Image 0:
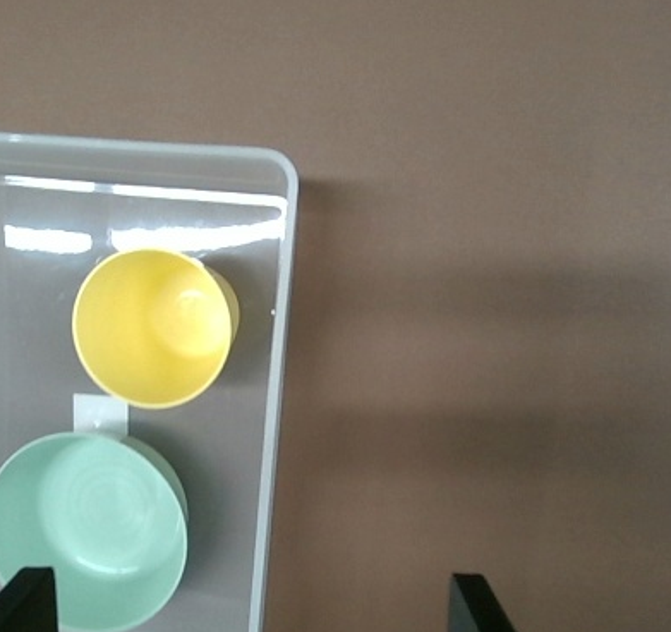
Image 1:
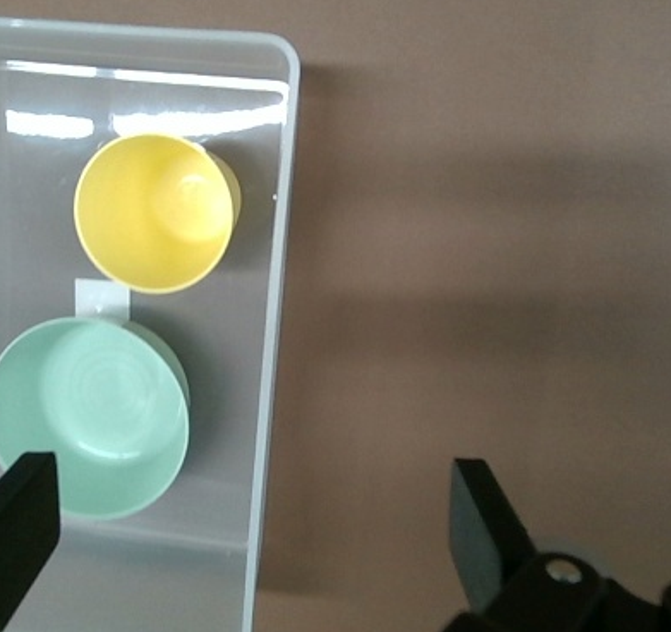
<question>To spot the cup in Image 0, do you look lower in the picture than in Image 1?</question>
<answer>yes</answer>
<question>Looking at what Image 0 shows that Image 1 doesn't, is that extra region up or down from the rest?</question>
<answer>up</answer>
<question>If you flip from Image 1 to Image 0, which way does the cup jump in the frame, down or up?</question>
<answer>down</answer>
